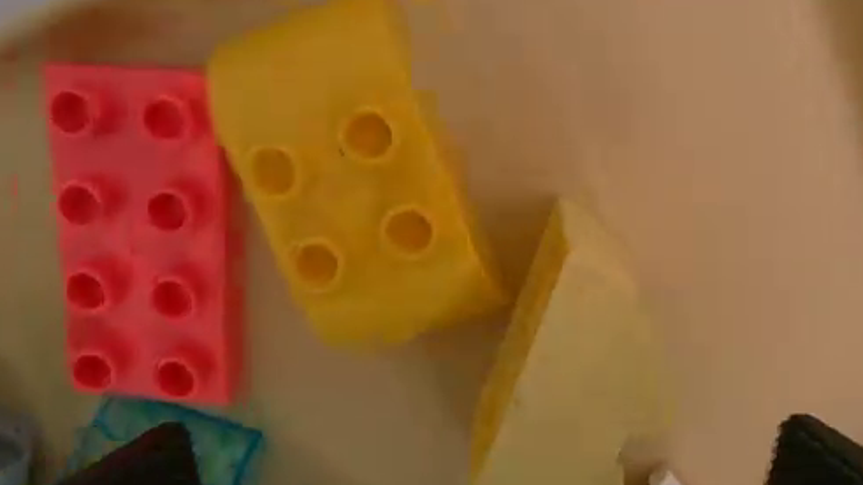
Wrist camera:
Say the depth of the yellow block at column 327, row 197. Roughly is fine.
11 centimeters.
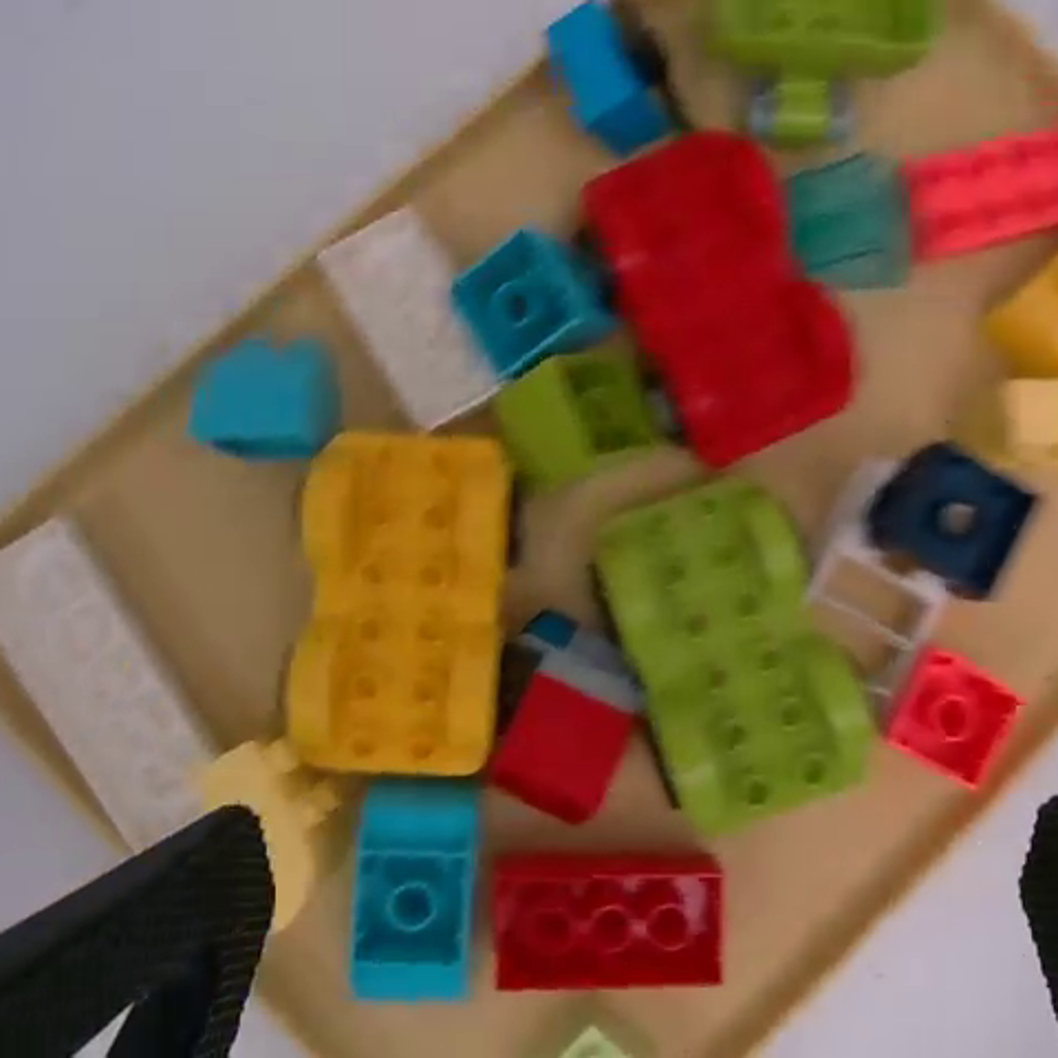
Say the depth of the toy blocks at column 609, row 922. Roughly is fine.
25 centimeters.
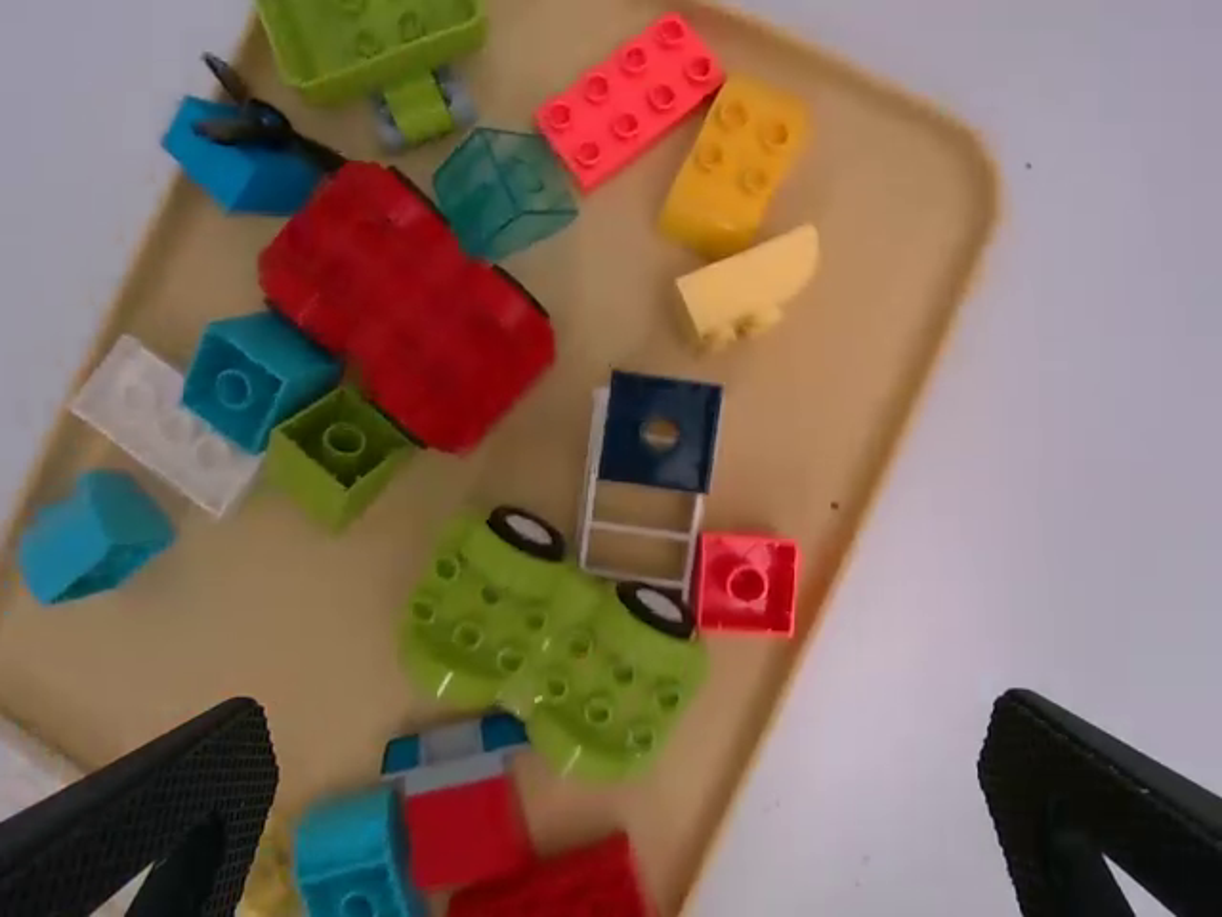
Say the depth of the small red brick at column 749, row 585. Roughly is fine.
24 centimeters.
